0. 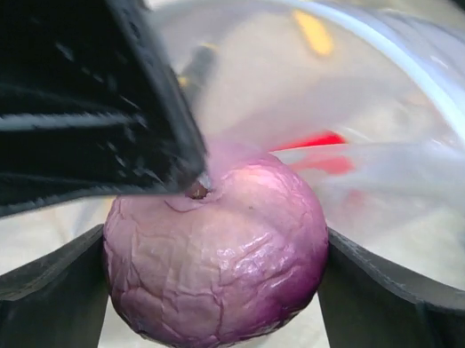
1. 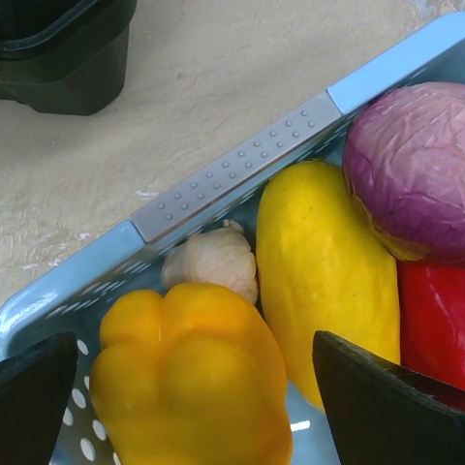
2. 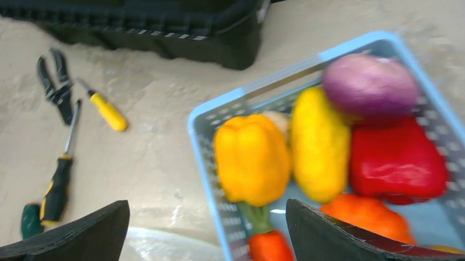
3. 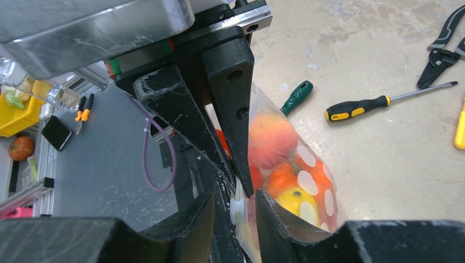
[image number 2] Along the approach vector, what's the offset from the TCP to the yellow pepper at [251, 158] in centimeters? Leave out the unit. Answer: 8.1
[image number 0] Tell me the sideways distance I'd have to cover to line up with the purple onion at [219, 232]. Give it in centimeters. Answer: right 0.2
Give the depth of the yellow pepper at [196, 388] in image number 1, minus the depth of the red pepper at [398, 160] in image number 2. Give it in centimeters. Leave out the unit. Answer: -10.5
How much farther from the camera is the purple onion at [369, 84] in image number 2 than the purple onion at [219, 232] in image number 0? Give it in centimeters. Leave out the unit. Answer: 9.7
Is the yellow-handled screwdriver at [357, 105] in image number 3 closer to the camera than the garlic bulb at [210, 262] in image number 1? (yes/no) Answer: no
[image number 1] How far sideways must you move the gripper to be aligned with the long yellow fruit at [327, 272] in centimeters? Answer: right 5.2
